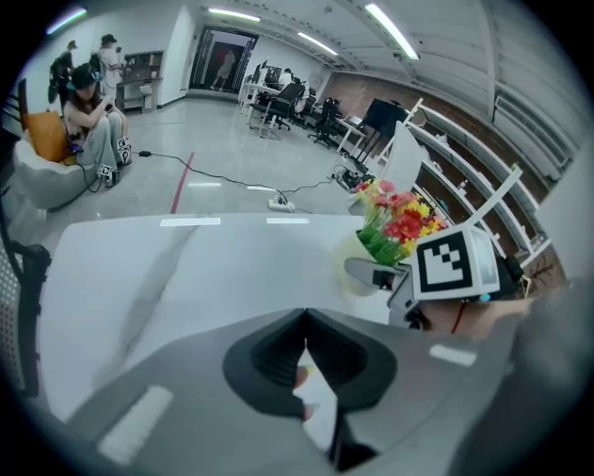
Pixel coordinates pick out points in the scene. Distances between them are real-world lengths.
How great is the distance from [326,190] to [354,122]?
315.0cm

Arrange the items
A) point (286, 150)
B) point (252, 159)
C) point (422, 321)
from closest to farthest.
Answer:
point (422, 321) → point (252, 159) → point (286, 150)

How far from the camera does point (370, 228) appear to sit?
0.223m

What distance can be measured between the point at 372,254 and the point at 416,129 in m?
3.070

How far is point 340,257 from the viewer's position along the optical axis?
0.247 m

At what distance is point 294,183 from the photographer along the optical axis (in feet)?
4.456

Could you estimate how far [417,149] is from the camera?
0.588 m

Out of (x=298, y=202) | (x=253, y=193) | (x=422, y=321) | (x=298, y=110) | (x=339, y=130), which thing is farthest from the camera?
(x=339, y=130)

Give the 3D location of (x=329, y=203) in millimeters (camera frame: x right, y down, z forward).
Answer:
(332, -353, 1387)

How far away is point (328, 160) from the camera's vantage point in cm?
234.1

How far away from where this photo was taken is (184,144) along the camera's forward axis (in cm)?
110.7

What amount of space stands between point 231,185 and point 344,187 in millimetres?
1412

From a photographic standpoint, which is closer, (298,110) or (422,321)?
(422,321)

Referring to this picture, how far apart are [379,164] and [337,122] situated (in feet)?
5.580

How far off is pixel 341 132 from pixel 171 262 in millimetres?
4487

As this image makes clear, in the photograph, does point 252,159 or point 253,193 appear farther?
point 252,159

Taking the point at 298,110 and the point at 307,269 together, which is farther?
the point at 298,110

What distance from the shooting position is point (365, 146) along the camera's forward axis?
9.645ft

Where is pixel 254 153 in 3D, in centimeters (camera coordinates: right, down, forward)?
(-49.9, -98.6, 147.9)

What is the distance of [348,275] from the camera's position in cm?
22.9

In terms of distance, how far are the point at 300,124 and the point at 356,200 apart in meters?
4.656

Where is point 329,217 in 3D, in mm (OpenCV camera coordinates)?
(106, -67, 445)

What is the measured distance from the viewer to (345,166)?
8.519ft
